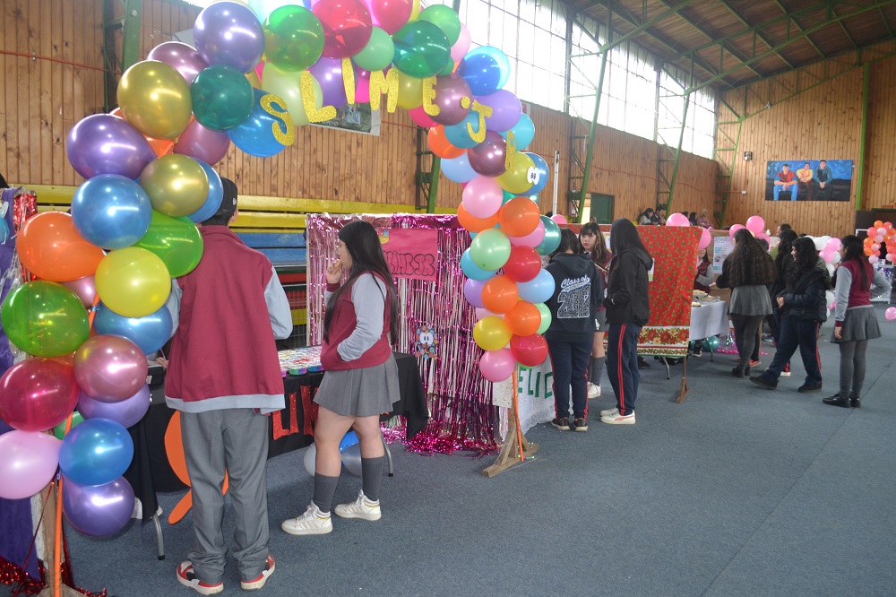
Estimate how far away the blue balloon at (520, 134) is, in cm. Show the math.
Endpoints: (528, 116), (505, 140)
Physical size ≈ 17.4 cm
Size in pixels = √((528 - 505)² + (140 - 116)²) = 33 px
Focal length ≈ 630 px
Distance from the camera = focal length × physical size / size in pixels = 630 × 17.4 / 33 = 332.2 cm
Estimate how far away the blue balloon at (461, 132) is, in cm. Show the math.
Endpoints: (470, 110), (470, 148)
Physical size ≈ 17.2 cm
Size in pixels = 148 - 110 = 38 px
Distance from the camera = focal length × physical size / size in pixels = 630 × 17.2 / 38 = 285.2 cm
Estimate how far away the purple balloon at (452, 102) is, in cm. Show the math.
Endpoints: (452, 73), (452, 125)
Physical size ≈ 22.6 cm
Size in pixels = 125 - 73 = 52 px
Distance from the camera = focal length × physical size / size in pixels = 630 × 22.6 / 52 = 273.8 cm
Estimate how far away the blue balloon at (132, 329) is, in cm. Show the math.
Endpoints: (93, 327), (172, 329)
Physical size ≈ 24.0 cm
Size in pixels = √((172 - 93)² + (329 - 327)²) = 79 px
Distance from the camera = focal length × physical size / size in pixels = 630 × 24.0 / 79 = 191.4 cm
